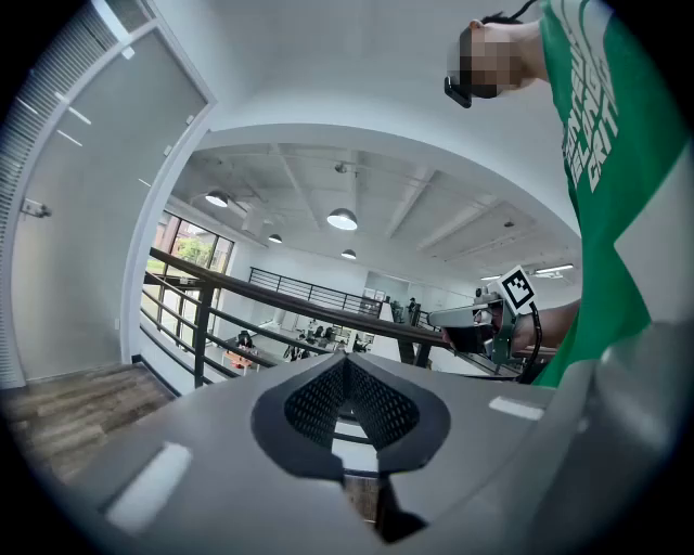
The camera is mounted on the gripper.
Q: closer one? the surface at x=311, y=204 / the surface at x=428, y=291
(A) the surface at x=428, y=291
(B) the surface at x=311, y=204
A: B
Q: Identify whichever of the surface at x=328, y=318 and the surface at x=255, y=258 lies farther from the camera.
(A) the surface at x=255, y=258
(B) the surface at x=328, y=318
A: A
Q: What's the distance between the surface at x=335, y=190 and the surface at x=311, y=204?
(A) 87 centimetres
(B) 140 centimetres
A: A
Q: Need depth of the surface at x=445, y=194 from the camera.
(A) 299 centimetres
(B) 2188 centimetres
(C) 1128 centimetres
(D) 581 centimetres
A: A
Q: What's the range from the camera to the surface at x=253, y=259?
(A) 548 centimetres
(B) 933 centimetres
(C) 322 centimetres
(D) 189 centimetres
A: A
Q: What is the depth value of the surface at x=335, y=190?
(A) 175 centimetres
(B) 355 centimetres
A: B
